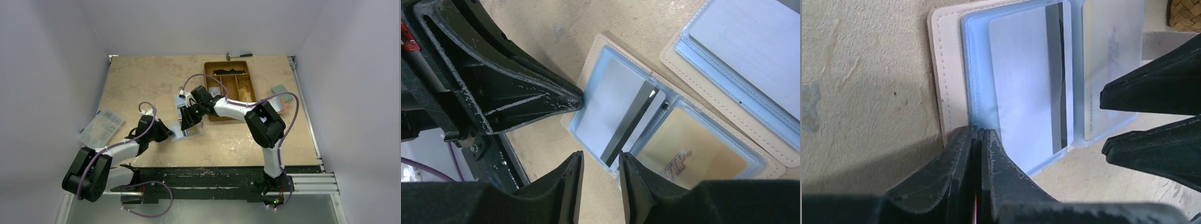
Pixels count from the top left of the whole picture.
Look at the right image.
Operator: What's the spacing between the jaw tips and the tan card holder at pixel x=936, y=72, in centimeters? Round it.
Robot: approximately 4 cm
